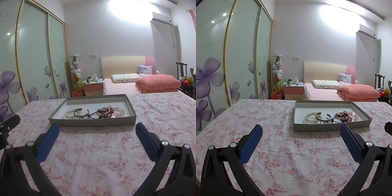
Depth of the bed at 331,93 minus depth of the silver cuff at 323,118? about 128.3 cm
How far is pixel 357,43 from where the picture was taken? about 195.3 cm
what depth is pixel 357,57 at about 210.4 cm
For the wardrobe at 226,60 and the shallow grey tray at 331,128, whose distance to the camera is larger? the wardrobe
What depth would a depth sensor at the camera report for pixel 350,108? about 45.6 cm
